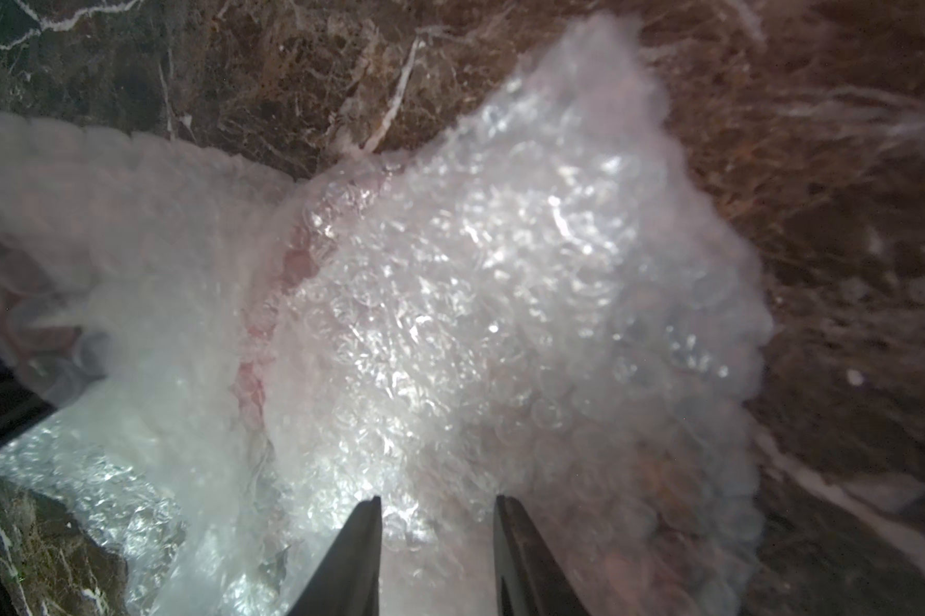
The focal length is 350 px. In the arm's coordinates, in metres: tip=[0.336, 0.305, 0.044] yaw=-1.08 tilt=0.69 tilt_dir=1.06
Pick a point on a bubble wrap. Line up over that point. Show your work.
Bubble wrap: at (456, 407)
Where the gripper would land: (463, 490)
Offset right in the picture ≈ -0.001 m
Offset up in the picture ≈ 0.026 m
Picture right, in the arm's axes = (cos(yaw), sin(yaw)) = (cos(-1.08), sin(-1.08)) = (0.471, -0.882)
Picture up, in the arm's axes = (-sin(yaw), cos(yaw)) = (0.882, 0.471)
Move = offset right * picture right + offset up * picture up = -0.001 * (0.471, -0.882) + 0.026 * (0.882, 0.471) = (0.022, 0.013) m
Target = tip + move = (0.336, 0.305) + (0.022, 0.013) = (0.358, 0.318) m
Distance to move = sqrt(0.022^2 + 0.013^2) = 0.026 m
Lined up already (within 0.02 m)? 0.026 >= 0.02, so no
